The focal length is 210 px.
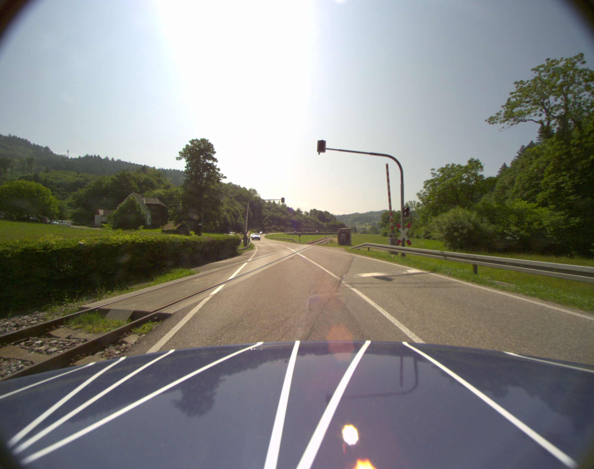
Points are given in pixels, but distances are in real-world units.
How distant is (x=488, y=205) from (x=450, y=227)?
7.74 m

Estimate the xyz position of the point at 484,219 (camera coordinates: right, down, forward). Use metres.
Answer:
(20.58, -1.87, 23.05)

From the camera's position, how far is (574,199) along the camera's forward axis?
1832cm

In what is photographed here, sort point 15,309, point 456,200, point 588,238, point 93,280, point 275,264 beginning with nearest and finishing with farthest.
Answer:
point 15,309 → point 93,280 → point 275,264 → point 588,238 → point 456,200

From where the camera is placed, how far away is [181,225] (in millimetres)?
65312

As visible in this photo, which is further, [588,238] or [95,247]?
[588,238]

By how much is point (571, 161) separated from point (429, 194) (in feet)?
43.5

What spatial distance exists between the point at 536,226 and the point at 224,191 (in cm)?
6062

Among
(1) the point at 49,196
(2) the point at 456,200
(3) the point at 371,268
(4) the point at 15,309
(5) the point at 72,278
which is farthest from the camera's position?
(1) the point at 49,196

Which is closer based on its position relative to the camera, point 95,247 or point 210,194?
point 95,247

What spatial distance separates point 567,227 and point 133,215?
3752 inches

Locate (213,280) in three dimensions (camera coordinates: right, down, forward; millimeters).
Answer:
(-3040, 1552, 7463)

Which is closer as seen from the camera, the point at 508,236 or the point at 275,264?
the point at 275,264

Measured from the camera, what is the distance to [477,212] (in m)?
23.7

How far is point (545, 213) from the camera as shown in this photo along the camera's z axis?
66.3 ft

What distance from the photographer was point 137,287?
7.04m

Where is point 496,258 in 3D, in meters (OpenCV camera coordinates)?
(16.31, 1.76, 17.17)

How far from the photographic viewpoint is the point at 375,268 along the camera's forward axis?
29.8 feet

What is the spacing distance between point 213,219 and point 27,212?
53.1 m

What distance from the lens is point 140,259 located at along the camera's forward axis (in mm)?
7551

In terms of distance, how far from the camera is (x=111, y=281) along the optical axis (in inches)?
272

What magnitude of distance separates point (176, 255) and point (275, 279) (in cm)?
502

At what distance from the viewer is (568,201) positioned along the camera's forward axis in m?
18.7
